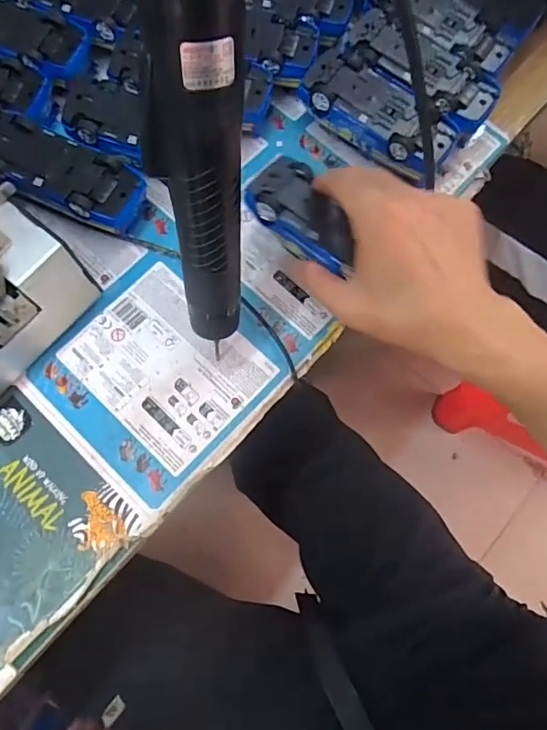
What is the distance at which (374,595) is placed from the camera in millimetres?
431

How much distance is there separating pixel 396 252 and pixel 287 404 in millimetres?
307

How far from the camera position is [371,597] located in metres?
0.433

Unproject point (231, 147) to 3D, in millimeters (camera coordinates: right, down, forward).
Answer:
(-19, -99, 221)

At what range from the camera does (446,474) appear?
113.7cm

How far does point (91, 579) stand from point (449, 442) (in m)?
0.962

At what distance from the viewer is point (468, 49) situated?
408 millimetres

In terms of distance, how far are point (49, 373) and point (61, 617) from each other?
169 millimetres

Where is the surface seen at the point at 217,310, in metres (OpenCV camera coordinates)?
(-0.034, -0.033, 0.298)

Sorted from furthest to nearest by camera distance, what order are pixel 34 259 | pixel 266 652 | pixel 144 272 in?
1. pixel 266 652
2. pixel 144 272
3. pixel 34 259

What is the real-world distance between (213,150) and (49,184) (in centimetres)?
21.0

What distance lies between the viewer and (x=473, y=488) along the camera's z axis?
1.111 meters

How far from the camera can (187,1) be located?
0.573 feet

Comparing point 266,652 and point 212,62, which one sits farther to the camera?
point 266,652

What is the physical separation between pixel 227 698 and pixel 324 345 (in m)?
0.497

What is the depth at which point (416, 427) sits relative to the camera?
44.62 inches

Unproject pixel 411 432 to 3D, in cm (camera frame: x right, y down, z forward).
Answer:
(32.3, 15.7, 113.2)

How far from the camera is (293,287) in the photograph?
383mm

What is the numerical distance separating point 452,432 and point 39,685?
92.8 centimetres

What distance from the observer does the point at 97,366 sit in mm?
366

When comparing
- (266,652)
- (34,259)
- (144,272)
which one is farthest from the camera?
(266,652)

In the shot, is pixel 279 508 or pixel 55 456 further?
pixel 279 508

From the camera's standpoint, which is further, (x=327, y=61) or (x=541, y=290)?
(x=541, y=290)
